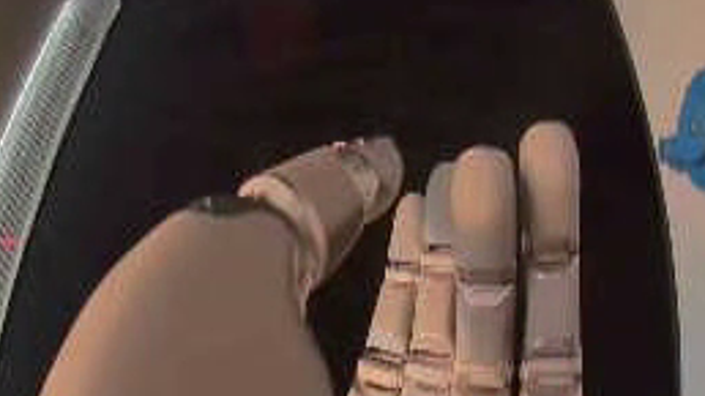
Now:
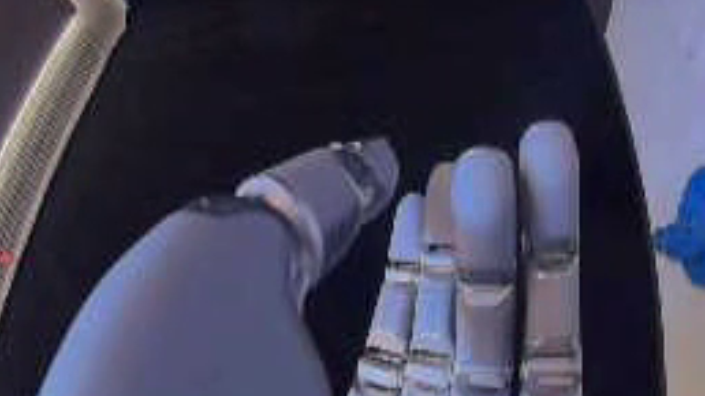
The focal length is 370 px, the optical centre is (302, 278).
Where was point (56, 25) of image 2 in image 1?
[51, 9]
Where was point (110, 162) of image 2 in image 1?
[111, 139]
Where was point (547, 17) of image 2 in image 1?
out of view
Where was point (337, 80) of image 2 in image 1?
[335, 39]
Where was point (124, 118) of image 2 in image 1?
[123, 95]
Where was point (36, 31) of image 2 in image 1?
[32, 15]
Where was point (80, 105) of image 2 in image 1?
[79, 87]
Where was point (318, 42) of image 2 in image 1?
[315, 3]
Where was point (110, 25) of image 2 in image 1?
[105, 4]
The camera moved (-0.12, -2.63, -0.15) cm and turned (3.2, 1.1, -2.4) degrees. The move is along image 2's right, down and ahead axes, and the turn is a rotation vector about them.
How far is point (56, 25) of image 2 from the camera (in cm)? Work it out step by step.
Match in image 1: (51, 9)
Lens distortion: too large to triangulate
Depth ≈ 130.7 cm
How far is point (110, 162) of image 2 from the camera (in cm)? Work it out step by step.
Match in image 1: (111, 139)
Lens distortion: too large to triangulate
Depth ≈ 112.3 cm
